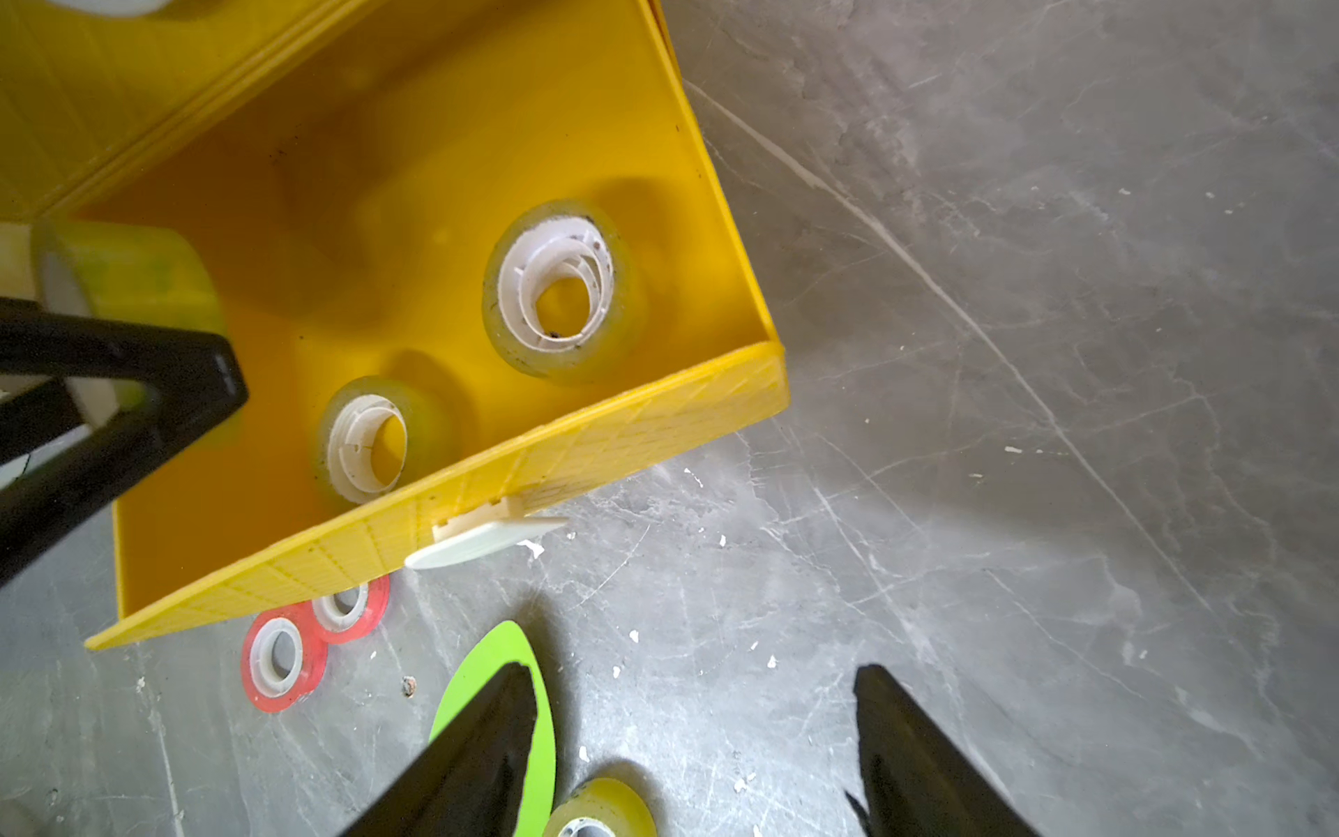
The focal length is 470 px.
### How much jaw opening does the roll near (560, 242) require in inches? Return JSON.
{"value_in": 2.0}

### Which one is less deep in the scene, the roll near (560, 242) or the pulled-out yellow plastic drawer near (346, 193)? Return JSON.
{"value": "roll"}

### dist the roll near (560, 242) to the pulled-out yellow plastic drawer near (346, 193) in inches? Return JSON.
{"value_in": 4.8}

